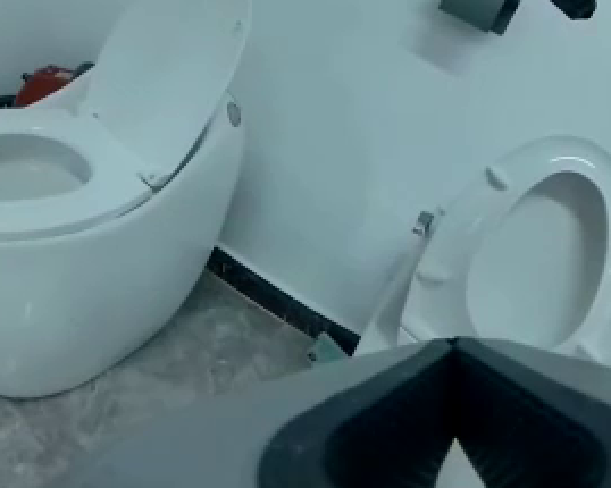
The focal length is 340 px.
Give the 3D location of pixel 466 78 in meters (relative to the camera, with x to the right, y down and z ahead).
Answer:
(0.371, -0.403, 0.701)

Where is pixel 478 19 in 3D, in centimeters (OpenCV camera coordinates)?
(34.3, -48.8, 57.1)

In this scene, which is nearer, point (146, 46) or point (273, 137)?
point (146, 46)

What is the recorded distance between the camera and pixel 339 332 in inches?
41.70

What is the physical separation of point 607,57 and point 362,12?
65.5cm

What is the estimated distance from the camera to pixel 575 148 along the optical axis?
416mm

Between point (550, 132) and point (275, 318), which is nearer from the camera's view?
point (550, 132)

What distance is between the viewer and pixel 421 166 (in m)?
0.821

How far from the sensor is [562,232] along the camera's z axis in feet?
1.524

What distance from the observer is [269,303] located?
114.9cm

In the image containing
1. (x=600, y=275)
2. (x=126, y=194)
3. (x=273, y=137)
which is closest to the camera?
(x=600, y=275)

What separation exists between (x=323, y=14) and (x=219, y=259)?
0.815 meters

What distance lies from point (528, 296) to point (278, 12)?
0.961m

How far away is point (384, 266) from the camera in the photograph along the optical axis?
0.952m

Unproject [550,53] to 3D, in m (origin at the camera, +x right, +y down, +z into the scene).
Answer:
(0.557, -0.452, 0.583)

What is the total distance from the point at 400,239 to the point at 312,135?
376 millimetres

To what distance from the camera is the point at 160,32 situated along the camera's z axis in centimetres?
67.4

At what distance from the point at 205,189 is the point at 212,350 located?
1.526 feet

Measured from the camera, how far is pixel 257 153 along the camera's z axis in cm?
102.6

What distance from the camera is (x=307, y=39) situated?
859mm

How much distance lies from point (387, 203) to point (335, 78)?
0.366 meters

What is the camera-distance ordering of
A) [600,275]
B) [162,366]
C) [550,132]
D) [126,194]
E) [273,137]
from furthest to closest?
[273,137] → [162,366] → [550,132] → [126,194] → [600,275]

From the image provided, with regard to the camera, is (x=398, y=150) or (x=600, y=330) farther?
(x=398, y=150)
